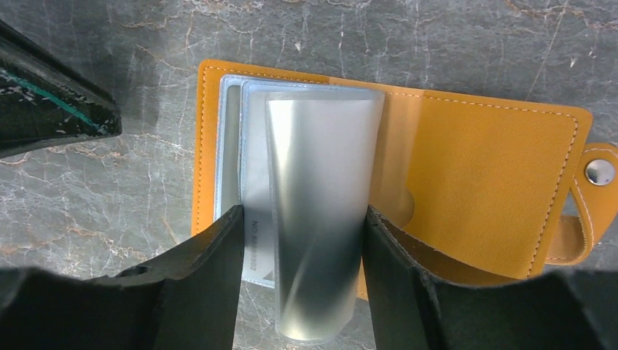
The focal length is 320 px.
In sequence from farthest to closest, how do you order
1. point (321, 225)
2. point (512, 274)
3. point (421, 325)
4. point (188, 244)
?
point (512, 274) → point (321, 225) → point (188, 244) → point (421, 325)

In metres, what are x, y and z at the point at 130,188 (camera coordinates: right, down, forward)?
(-0.093, 0.007, 0.165)

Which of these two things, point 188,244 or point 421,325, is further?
point 188,244

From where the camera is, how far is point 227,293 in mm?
90

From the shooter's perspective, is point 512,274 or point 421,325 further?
point 512,274

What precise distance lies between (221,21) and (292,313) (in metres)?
0.13

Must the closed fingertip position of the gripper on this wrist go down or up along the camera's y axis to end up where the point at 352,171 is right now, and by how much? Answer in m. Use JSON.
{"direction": "up", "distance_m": 0.018}

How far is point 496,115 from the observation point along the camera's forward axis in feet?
0.44

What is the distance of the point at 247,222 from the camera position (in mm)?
119

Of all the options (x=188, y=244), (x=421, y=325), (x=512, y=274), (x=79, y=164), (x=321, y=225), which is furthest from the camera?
(x=79, y=164)

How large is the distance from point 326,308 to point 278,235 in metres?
0.04

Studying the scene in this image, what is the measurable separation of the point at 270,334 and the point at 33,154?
16.0 centimetres

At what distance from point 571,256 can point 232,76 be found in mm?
176

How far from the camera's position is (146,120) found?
0.515ft

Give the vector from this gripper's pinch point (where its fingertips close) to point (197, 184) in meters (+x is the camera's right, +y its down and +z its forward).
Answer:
(-0.055, -0.013, 0.011)

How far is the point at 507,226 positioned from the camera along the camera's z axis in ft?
0.45

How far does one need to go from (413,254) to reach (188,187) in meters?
0.12

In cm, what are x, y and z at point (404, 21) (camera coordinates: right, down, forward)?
(4.2, -6.7, 13.6)

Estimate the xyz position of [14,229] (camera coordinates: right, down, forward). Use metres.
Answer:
(-0.167, 0.030, 0.178)

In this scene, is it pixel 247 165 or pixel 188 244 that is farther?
pixel 247 165

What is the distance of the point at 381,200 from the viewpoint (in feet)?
0.49

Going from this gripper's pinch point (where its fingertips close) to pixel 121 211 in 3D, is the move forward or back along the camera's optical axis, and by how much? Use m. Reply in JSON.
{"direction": "forward", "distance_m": 0.019}

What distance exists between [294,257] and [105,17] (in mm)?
144

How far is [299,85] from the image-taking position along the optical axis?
0.13 metres

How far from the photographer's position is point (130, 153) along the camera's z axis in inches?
6.35

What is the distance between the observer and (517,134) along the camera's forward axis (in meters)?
0.13

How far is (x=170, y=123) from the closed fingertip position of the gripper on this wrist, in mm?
79
